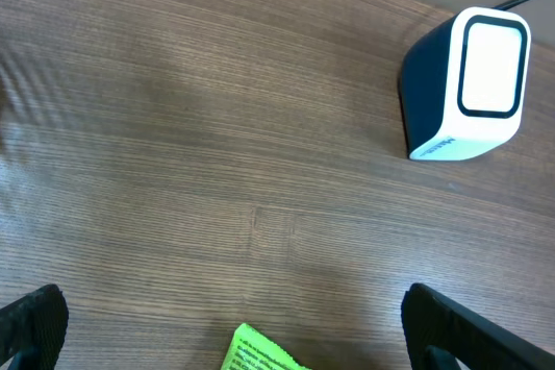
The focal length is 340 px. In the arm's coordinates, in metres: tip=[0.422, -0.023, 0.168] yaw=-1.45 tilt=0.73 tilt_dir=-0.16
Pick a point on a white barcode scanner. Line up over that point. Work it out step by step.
White barcode scanner: pixel (462, 74)
Where the gripper would land: (179, 279)
Error right in the image ≈ 0.228 m
Error up in the image ≈ 0.173 m
Image right, in the arm's axes = (cos(yaw), sin(yaw)) = (cos(-1.45), sin(-1.45)) = (0.121, -0.993)
Image up, in the arm's axes = (-sin(yaw), cos(yaw)) = (0.993, 0.121)
Move = error right × image right + error up × image up = 0.228 × (0.121, -0.993) + 0.173 × (0.993, 0.121) = (0.199, -0.205) m
Goal = tip + move = (0.422, -0.023) + (0.199, -0.205) = (0.621, -0.228) m
Distance to move = √(0.199² + (-0.205)²) = 0.286 m
Lined up before the move (within 0.02 m)? 0.286 ≥ 0.02, so no
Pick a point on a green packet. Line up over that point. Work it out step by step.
Green packet: pixel (254, 353)
Where the gripper would land: (179, 279)
Error right in the image ≈ 0.055 m
Error up in the image ≈ -0.052 m
Image right, in the arm's axes = (cos(yaw), sin(yaw)) = (cos(-1.45), sin(-1.45)) = (0.121, -0.993)
Image up, in the arm's axes = (-sin(yaw), cos(yaw)) = (0.993, 0.121)
Move = error right × image right + error up × image up = 0.055 × (0.121, -0.993) + (-0.052) × (0.993, 0.121) = (-0.045, -0.061) m
Goal = tip + move = (0.422, -0.023) + (-0.045, -0.061) = (0.377, -0.084) m
Distance to move = √((-0.045)² + (-0.061)²) = 0.076 m
Lined up before the move (within 0.02 m)? 0.076 ≥ 0.02, so no
